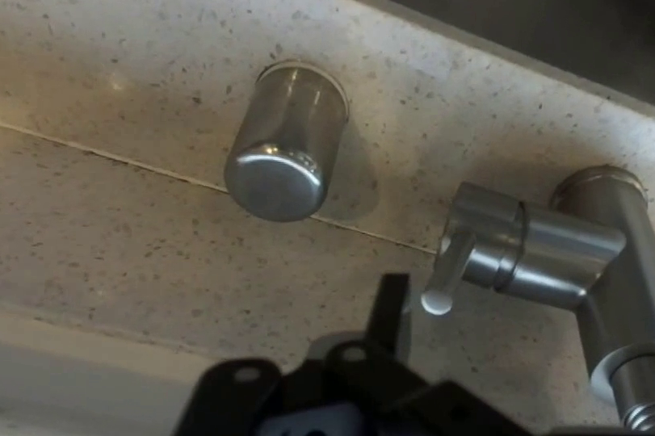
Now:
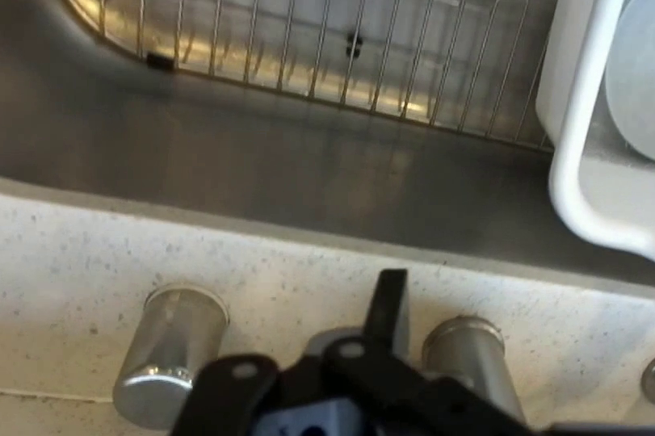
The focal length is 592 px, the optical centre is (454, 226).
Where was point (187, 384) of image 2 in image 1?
[309, 174]
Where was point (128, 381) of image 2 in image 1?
[241, 158]
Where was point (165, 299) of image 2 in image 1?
[284, 77]
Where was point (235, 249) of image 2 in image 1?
[372, 30]
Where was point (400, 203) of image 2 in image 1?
[552, 23]
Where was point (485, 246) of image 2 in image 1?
[649, 90]
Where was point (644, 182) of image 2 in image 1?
out of view
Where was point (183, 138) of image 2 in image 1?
out of view
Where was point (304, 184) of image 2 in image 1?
out of view
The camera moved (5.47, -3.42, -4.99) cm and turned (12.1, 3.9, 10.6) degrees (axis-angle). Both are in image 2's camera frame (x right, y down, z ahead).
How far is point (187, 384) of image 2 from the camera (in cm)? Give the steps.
Match in image 1: (309, 174)
Lens distortion: small
Without the rotation = (309, 174) rotated by (-12.1, -3.9, -10.6) degrees = (269, 331)
Shift in x = 269 − 187 = 82 px
Pixels from centre = 269 − 454 = -185 px
Depth = (focal length × move right − pixels from centre × move ahead) / shift = (592 × 5.47 − (-185) × (-4.99)) / 82 = (3238.24 − 923.15) / 82 = 2315.09 / 82 = 28.2 cm
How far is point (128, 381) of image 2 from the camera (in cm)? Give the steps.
Match in image 1: (241, 158)
Lens distortion: small
Without the rotation = (241, 158) rotated by (-12.1, -3.9, -10.6) degrees = (196, 328)
Shift in x = 196 − 128 = 68 px
Pixels from centre = 196 − 454 = -258 px
Depth = (focal length × move right − pixels from centre × move ahead) / shift = (592 × 5.47 − (-258) × (-4.99)) / 68 = (3238.24 − 1287.42) / 68 = 1950.82 / 68 = 28.7 cm
